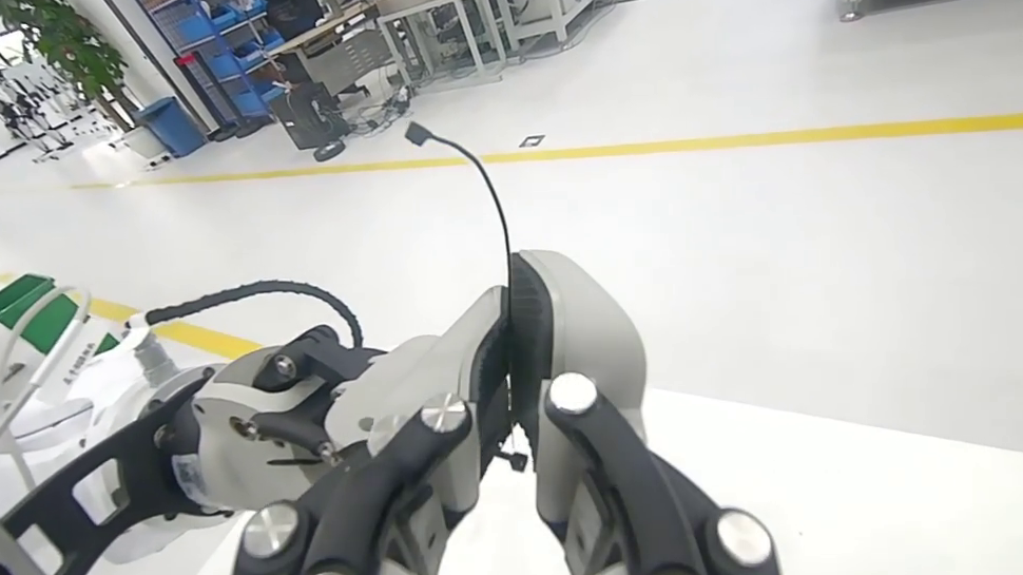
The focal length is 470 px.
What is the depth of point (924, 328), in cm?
113.2
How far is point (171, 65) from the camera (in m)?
5.008
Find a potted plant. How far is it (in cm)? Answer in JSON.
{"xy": [50, 24], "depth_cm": 464.5}
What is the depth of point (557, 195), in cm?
212.3
